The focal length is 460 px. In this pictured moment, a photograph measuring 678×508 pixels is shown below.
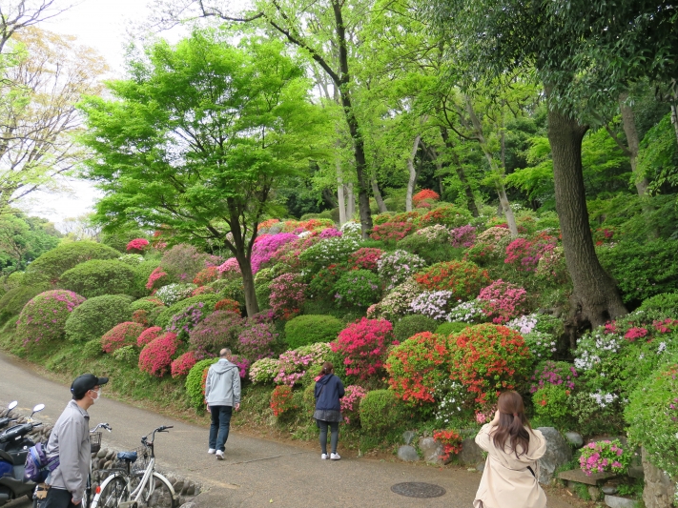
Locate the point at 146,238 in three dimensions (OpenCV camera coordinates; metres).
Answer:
(-10.75, -0.85, 25.95)

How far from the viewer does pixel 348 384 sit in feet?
26.8

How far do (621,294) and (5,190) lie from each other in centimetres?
1765

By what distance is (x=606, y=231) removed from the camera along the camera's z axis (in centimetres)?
967

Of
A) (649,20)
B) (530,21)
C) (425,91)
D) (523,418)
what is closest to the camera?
(523,418)

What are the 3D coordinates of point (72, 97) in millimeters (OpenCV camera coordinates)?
(-11656, -6853, 20397)

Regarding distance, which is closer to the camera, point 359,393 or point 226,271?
point 359,393

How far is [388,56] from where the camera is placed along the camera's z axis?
38.7ft

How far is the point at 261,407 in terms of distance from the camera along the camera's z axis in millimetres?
9019

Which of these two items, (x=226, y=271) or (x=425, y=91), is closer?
(x=425, y=91)

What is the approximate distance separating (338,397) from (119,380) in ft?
26.4

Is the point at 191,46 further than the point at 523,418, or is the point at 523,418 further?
the point at 191,46

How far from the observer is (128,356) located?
495 inches

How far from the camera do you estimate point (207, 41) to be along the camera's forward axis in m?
10.2

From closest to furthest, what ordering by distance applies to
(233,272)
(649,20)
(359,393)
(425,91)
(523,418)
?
(523,418), (649,20), (359,393), (425,91), (233,272)

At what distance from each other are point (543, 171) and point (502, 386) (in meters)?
6.25

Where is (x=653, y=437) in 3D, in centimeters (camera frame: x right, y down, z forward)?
(284, 166, 416)

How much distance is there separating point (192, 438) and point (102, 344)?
7.04 metres

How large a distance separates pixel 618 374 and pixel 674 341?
29.6 inches

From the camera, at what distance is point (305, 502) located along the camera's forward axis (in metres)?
5.16

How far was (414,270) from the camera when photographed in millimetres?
11541

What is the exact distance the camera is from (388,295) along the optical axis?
412 inches

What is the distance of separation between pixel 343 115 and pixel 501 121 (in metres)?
5.80
